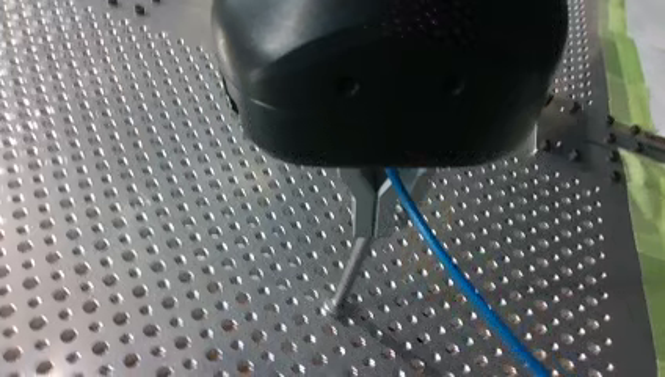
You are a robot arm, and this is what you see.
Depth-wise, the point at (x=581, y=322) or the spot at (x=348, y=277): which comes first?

The spot at (x=348, y=277)

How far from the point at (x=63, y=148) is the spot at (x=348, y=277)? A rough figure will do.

24 cm

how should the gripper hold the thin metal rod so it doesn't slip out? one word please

firmly

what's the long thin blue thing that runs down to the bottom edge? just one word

cable

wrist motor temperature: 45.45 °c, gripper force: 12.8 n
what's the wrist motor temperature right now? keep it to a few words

it's 45.45 °c

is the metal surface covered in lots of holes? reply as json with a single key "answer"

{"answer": "yes"}

